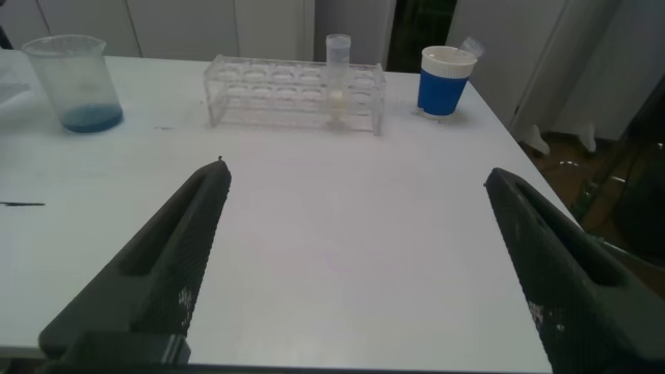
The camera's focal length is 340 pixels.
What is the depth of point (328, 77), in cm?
46.1
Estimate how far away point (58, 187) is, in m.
0.36
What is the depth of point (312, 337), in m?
0.25
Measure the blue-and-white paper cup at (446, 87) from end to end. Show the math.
Real size ≈ 10.2 cm
Edge pixels: (444, 115), (450, 47)
Size in the image = √((450 - 444)² + (115 - 47)²) = 68 px
